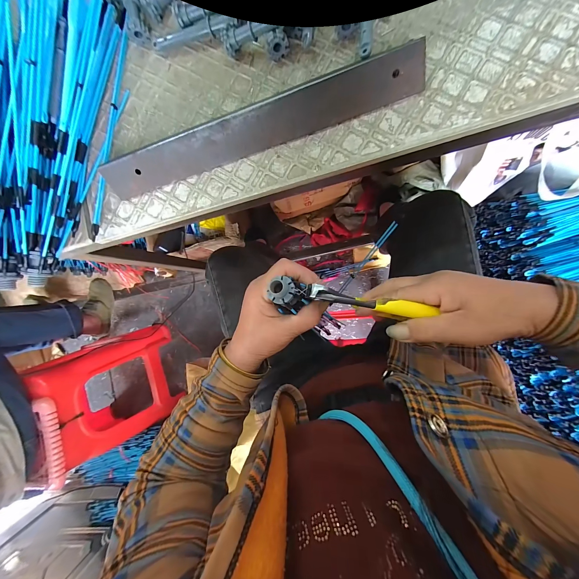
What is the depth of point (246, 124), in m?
0.229
